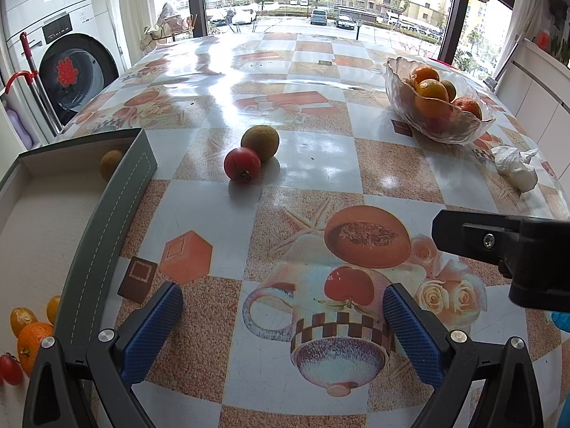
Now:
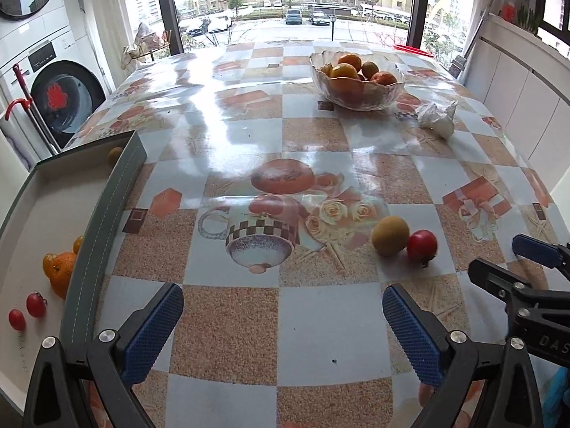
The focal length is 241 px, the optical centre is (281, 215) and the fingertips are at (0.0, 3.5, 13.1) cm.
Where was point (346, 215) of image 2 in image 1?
[448, 306]
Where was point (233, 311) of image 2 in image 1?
out of view
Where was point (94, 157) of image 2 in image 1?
[86, 159]
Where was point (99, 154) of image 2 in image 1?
[93, 156]
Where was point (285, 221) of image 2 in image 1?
[376, 316]
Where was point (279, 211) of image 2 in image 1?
[368, 299]
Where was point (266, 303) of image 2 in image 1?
out of view
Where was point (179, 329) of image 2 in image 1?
out of view
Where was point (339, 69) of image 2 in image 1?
[430, 87]
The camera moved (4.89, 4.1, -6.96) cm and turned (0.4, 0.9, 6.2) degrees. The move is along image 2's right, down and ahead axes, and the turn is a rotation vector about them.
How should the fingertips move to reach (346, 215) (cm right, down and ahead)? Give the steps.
In image 1: (448, 306)
Lens distortion: too large to triangulate
Estimated depth ≈ 17.6 cm
Right of the camera = (x - centre x) * depth / focal length = (346 - 281) * 17.6 / 241 = 4.7 cm
Down from the camera = (y - centre y) * depth / focal length = (215 - 215) * 17.6 / 241 = 0.0 cm
From the fingertips = (right, down, depth) - fingertips = (4.7, 0.0, 17.6) - (0.0, 3.5, 13.1) = (4.7, -3.5, 4.5) cm
Between the fingers? no
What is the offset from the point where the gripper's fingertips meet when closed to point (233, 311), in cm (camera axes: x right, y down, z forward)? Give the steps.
In image 1: out of view, so can't triangulate
Estimated depth ≈ 13.9 cm
Right of the camera ≈ -3.0 cm
Down from the camera ≈ 5.9 cm
From the fingertips = (right, down, depth) - fingertips = (-3.0, 5.9, 13.9) - (0.0, 3.5, 13.1) = (-3.0, 2.4, 0.8) cm
Between the fingers? no
